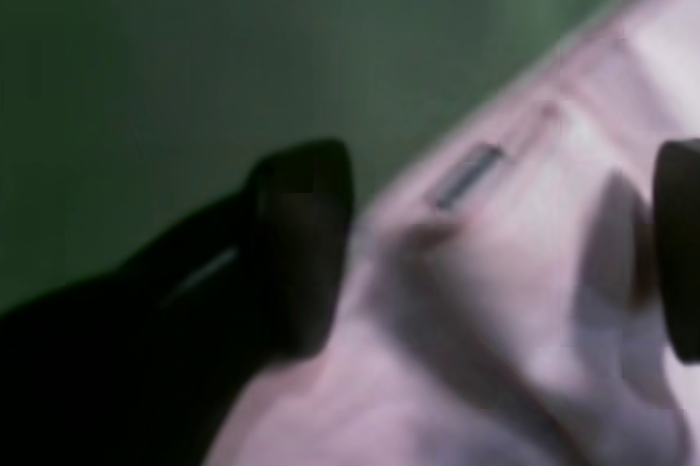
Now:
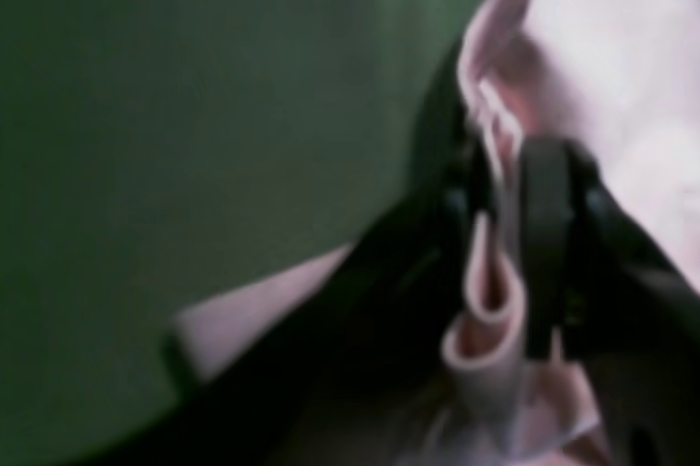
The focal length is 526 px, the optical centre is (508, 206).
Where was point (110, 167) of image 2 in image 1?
[192, 165]
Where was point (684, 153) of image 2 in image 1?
out of view
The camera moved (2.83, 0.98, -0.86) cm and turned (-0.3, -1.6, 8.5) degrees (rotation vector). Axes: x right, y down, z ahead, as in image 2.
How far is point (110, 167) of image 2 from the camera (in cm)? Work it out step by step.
Same point in image 1: (192, 165)
Lens distortion: small
Without the rotation = (192, 165) rotated by (0.3, 1.6, -8.5) degrees = (209, 208)
Shift in x = 209 - 110 = 99 px
Pixels from centre = 209 - 508 = -299 px
Depth = (focal length * move right - pixels from centre * move ahead) / shift = (526 * 2.83 - (-299) * (-0.86)) / 99 = (1488.58 - 257.14) / 99 = 1231.44 / 99 = 12.4 cm
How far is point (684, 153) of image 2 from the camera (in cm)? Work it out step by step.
Same point in image 1: out of view, so can't triangulate
Depth: about 14.2 cm
